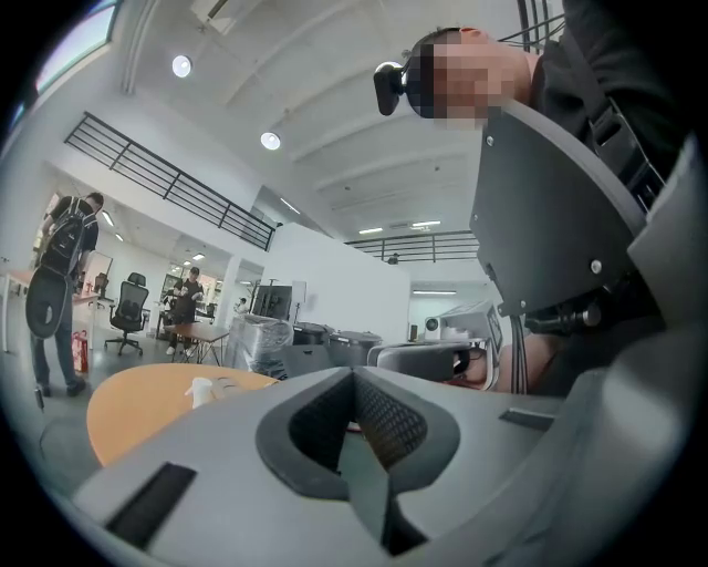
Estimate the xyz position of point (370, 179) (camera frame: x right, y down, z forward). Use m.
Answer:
(0.782, -4.512, 6.950)

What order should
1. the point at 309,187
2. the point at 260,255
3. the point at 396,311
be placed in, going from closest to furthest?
the point at 396,311 → the point at 260,255 → the point at 309,187

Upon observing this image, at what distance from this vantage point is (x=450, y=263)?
16.345 ft

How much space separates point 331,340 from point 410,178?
7.193 m

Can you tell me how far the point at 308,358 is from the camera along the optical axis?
175.5cm

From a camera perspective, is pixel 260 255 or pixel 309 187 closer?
pixel 260 255

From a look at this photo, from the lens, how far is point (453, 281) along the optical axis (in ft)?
15.746

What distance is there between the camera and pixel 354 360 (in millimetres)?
2336

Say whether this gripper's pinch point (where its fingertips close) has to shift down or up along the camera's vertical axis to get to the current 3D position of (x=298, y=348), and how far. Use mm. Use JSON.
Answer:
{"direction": "down", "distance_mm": 753}

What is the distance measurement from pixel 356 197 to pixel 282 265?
5241mm

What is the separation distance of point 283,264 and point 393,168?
5.872 metres

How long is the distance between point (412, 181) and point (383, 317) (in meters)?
6.260

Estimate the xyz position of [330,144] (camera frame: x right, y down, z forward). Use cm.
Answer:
(-90.8, -534.3, 555.1)

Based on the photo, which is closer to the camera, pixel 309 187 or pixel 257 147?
pixel 257 147

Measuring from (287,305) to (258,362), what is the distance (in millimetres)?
2438

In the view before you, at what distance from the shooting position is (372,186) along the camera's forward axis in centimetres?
729.7

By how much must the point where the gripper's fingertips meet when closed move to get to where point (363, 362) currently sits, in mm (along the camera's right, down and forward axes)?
(149, 1225, 2235)

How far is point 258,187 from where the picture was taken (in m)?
5.828

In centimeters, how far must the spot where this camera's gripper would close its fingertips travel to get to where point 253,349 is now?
239.9

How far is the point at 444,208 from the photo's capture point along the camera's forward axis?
7463 millimetres

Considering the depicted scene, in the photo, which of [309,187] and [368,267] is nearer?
[368,267]

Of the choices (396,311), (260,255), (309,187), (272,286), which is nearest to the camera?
(396,311)

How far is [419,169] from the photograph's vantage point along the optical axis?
232.48 inches

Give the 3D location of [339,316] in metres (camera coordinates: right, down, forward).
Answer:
(-0.344, 0.939, 4.027)

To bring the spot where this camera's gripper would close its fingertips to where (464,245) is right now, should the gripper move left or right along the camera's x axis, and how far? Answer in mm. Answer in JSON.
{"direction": "right", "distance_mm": 4007}

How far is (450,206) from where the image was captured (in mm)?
7216

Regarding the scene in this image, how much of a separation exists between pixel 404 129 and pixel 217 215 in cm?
716.5
